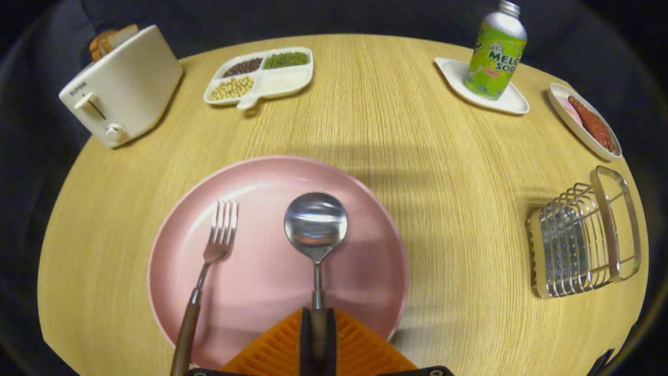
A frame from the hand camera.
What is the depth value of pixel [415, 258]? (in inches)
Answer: 7.5
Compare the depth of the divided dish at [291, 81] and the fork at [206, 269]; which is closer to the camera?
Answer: fork
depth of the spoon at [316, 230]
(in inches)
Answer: 7.0
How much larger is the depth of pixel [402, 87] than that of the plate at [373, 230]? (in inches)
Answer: 5.0
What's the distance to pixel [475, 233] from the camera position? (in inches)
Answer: 7.8
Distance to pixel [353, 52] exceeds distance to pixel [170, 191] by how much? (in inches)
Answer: 5.7
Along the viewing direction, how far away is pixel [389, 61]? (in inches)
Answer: 14.3
